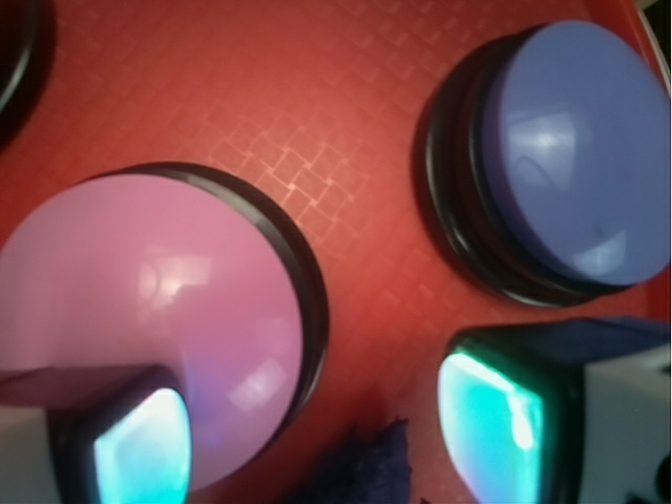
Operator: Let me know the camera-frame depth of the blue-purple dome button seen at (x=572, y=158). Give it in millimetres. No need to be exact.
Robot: 81
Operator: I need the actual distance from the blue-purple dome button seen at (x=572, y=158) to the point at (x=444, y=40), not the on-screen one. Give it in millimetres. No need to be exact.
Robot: 62
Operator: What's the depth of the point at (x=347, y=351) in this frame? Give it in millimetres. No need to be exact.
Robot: 108
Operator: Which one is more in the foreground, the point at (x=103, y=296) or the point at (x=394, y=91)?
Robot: point at (x=103, y=296)
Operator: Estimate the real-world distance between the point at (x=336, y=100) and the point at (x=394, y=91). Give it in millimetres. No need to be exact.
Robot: 19
